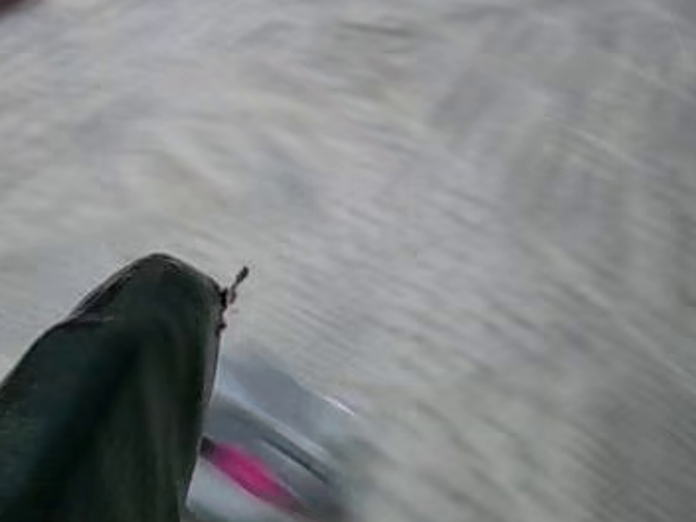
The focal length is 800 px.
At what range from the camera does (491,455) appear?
31.1 cm

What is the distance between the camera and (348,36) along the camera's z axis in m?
0.691

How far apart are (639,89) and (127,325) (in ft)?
1.828

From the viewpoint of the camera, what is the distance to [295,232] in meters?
0.453

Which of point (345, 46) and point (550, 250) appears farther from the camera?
point (345, 46)

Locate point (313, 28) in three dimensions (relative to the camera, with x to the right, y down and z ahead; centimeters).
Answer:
(-2.9, -20.3, 71.2)

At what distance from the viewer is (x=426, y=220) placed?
451 mm

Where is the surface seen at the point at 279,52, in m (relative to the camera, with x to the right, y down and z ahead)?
(-0.055, -0.172, 0.672)

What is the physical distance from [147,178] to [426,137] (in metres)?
0.180

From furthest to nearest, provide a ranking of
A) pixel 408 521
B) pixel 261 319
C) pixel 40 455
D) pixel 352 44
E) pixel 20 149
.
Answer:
1. pixel 352 44
2. pixel 20 149
3. pixel 261 319
4. pixel 408 521
5. pixel 40 455

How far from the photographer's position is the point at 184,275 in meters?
0.097

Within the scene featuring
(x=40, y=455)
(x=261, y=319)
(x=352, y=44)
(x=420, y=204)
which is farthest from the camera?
(x=352, y=44)

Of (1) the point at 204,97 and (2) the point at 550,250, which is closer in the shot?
(2) the point at 550,250

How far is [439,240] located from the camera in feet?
1.421

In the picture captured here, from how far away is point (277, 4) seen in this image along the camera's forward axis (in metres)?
0.774

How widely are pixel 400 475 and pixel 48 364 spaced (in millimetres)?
252

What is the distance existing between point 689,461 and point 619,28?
1.555ft

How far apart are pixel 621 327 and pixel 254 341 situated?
0.171 metres

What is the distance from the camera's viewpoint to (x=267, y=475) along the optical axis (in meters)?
0.291

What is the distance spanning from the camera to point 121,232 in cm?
46.9

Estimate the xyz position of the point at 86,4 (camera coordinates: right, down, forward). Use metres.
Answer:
(-0.256, -0.252, 0.816)

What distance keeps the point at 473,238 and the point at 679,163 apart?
5.95 inches

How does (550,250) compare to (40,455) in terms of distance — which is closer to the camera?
(40,455)
